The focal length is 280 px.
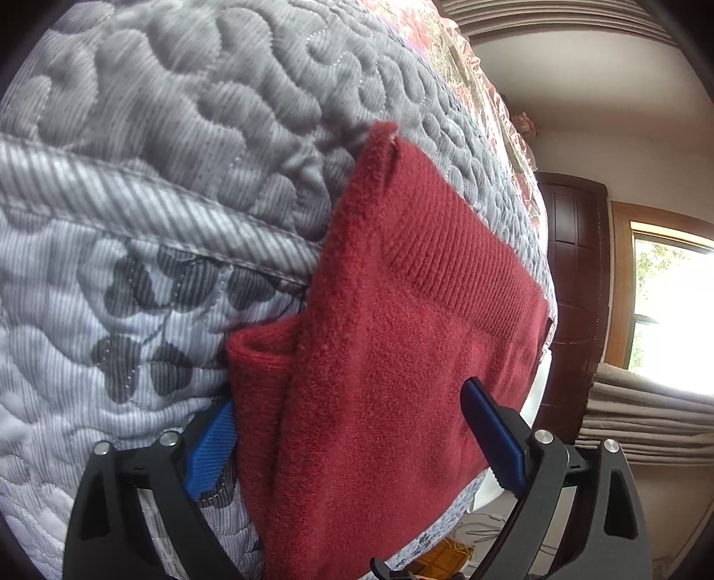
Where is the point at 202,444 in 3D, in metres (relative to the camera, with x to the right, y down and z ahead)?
(-0.050, 0.046, 0.070)

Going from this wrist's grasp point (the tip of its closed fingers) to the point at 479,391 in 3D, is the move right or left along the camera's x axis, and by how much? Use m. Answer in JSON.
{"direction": "right", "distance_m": 0.049}

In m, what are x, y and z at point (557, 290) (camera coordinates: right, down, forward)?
(1.078, -0.075, 1.185)

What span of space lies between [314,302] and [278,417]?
1.67 inches

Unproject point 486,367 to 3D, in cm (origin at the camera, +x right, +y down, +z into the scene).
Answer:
(11.7, 5.7, 22.3)

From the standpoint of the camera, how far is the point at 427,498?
19.7 cm

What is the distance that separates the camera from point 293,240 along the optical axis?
9.6 centimetres

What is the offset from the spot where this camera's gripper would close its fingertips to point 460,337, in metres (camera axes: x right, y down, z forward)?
(0.068, -0.013, 0.038)

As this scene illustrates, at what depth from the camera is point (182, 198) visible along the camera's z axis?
62 mm

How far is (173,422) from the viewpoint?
70mm

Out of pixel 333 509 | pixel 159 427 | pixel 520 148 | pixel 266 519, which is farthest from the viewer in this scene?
pixel 520 148

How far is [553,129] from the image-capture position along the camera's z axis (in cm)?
130.0

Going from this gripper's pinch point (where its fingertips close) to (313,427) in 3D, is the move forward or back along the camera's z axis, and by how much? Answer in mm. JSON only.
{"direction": "back", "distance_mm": 42}

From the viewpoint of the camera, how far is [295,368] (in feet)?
0.286

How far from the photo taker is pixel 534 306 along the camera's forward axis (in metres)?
0.268

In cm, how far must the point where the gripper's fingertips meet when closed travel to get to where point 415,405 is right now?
4.2

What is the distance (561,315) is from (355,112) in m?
1.530

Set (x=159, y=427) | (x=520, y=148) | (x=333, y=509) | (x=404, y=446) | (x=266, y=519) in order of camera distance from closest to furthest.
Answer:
(x=159, y=427) → (x=266, y=519) → (x=333, y=509) → (x=404, y=446) → (x=520, y=148)

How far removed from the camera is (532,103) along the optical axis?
115.5 cm

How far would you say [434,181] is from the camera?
122 millimetres

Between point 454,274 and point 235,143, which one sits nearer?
point 235,143

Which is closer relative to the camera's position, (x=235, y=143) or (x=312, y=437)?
(x=235, y=143)

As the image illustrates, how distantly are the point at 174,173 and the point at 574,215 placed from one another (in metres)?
1.792

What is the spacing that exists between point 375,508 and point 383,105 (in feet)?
0.741

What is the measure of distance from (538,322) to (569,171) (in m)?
1.723

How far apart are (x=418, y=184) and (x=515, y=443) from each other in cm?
10.9

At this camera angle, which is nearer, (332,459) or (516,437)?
(516,437)
